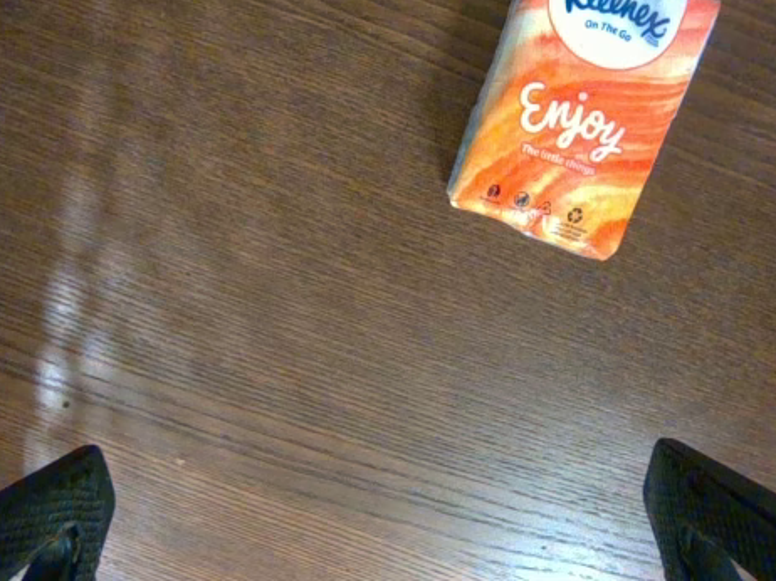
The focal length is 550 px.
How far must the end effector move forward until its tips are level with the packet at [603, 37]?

~8.4 cm

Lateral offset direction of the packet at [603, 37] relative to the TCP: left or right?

right

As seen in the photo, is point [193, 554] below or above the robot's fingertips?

below

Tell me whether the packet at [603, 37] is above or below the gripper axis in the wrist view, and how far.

up by 6.7 cm

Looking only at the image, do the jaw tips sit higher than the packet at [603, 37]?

no

